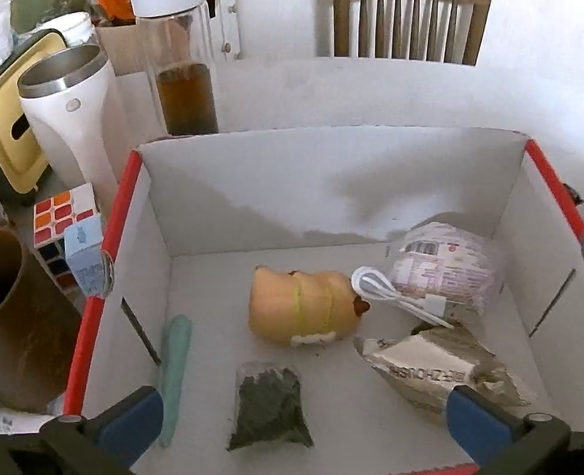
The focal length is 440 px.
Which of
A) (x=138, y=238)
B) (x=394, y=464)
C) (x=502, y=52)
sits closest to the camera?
(x=394, y=464)

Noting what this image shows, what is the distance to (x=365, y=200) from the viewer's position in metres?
0.323

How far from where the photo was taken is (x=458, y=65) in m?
0.601

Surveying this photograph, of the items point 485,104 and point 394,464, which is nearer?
point 394,464

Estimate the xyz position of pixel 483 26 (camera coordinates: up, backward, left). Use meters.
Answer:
(0.606, -1.056, -0.524)

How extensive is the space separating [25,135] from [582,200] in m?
0.562

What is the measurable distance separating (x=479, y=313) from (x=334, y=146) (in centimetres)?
14.6

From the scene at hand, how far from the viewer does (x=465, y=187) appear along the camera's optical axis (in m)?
0.316

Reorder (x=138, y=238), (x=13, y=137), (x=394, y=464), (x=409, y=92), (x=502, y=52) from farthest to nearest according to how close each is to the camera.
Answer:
1. (x=502, y=52)
2. (x=409, y=92)
3. (x=13, y=137)
4. (x=138, y=238)
5. (x=394, y=464)

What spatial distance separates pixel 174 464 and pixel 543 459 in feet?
0.751

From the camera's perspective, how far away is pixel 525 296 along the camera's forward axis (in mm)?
292

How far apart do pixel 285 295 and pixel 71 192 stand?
206 millimetres

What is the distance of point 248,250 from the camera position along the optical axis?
0.352 metres

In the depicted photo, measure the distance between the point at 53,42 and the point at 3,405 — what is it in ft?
1.227

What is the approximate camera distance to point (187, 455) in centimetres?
24.0

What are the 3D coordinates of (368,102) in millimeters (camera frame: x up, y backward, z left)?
(165, -517, -91)

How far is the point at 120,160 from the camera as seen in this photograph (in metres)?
0.377

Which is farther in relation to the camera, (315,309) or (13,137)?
(13,137)

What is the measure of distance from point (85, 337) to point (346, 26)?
1.047 meters

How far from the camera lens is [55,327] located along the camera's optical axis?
9.88 inches

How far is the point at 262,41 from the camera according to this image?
46.64 inches

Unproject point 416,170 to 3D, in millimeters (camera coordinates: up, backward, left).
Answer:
(49, -305, -88)

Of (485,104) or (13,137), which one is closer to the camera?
(13,137)
